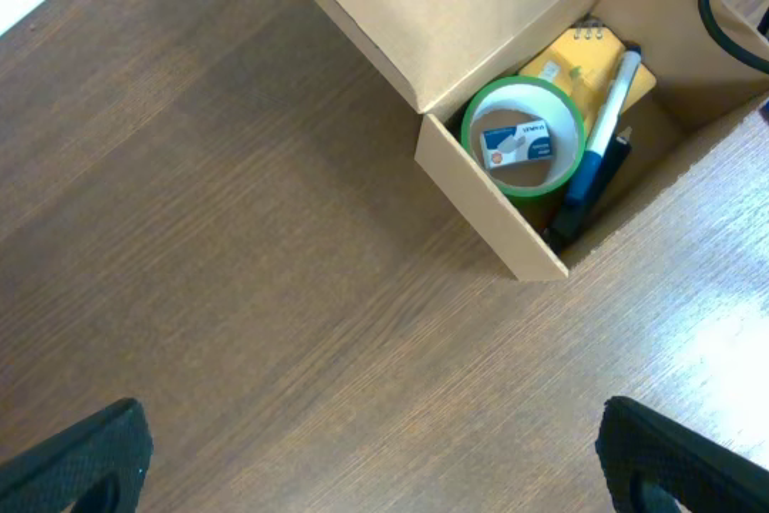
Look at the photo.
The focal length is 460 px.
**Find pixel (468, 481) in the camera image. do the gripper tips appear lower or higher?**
higher

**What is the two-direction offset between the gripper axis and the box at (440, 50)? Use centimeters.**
3.8 centimeters to the right and 6.1 centimeters up

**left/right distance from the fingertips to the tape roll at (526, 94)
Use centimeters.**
11.2 centimeters to the right

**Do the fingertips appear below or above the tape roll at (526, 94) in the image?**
below

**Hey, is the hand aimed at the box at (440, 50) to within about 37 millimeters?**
no

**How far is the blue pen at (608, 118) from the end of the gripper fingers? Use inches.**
12.9 inches

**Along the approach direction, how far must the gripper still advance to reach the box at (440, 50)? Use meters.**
0.245 meters

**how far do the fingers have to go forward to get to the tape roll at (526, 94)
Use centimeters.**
30.2 centimeters

